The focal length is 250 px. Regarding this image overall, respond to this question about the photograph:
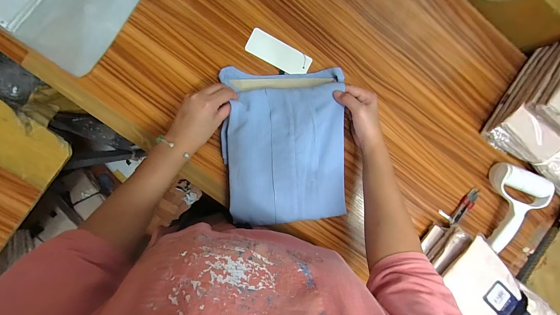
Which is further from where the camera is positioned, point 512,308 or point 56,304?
point 512,308

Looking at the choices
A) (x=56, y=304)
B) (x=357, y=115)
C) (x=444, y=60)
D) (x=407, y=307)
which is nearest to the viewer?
(x=56, y=304)

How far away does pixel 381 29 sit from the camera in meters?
0.483

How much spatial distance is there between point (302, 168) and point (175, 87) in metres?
0.268

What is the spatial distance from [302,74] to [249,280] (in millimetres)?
361

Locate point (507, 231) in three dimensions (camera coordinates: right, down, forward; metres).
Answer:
(0.460, 0.149, 0.499)

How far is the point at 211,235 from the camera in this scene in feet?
0.939

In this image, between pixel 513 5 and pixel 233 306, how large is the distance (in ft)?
2.268

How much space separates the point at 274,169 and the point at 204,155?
0.132m

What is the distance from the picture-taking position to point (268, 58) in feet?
1.486

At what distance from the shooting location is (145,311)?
174 millimetres

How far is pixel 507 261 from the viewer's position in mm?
538

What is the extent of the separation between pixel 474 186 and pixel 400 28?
36.1cm

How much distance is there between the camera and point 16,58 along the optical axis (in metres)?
0.407

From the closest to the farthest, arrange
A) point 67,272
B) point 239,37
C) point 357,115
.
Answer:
1. point 67,272
2. point 357,115
3. point 239,37

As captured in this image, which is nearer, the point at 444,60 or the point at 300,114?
the point at 300,114

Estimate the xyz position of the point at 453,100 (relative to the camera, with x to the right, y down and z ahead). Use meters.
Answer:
(0.351, -0.116, 0.500)

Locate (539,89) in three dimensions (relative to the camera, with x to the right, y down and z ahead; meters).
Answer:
(0.461, -0.120, 0.438)

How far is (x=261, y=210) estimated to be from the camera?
0.425 m

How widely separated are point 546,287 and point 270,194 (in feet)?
2.132

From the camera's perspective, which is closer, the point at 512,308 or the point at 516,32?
the point at 512,308

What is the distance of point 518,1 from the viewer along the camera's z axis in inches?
18.21

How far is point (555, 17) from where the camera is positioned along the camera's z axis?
17.51 inches
